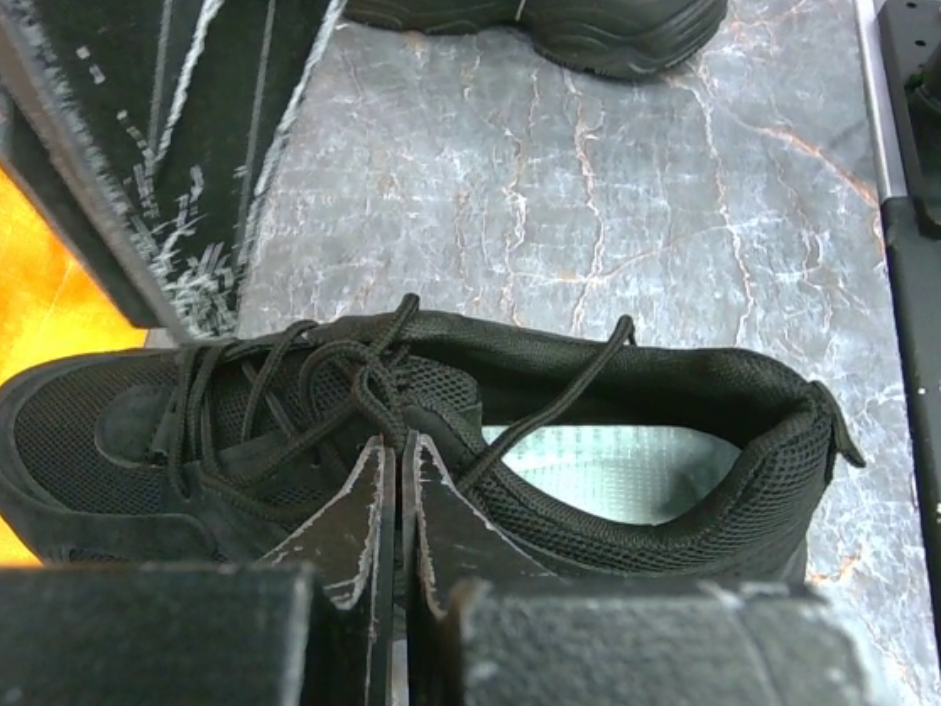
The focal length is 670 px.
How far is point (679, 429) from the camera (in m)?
0.21
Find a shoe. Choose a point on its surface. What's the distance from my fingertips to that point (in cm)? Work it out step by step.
Where the fingertips would meet: at (402, 451), depth ≈ 14.9 cm
Shoe: at (630, 19), depth ≈ 36.1 cm
Ahead = object depth - fingertip depth = 36.1 - 14.9 = 21.2 cm
Right of the fingertips ≈ 12.3 cm
Down from the fingertips ≈ -21.1 cm
Distance = √(ahead² + right² + down²) = √(21.2² + 12.3² + (-21.1)²) = 32.3 cm
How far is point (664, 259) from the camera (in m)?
0.32
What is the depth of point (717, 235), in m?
0.33
